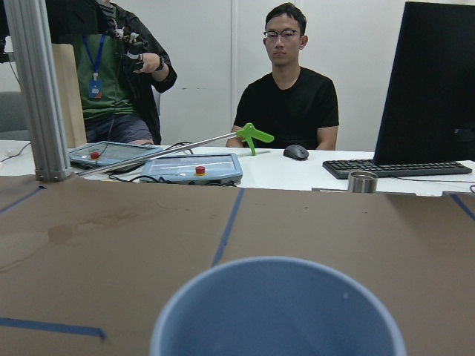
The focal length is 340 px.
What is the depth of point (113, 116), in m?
1.64
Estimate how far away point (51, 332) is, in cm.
33.0
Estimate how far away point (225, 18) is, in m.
2.38
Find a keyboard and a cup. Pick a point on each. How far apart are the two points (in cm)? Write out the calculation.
Keyboard: pixel (338, 168), depth ~ 107.3 cm
Cup: pixel (361, 181), depth ~ 69.0 cm
Difference in the image plane ~ 7.4 cm
Depth difference = 107.3 - 69.0 = 38.3 cm
Total distance = sqrt(difference in the image plane**2 + depth difference**2) = sqrt(7.4**2 + 38.3**2) = 39.0 cm
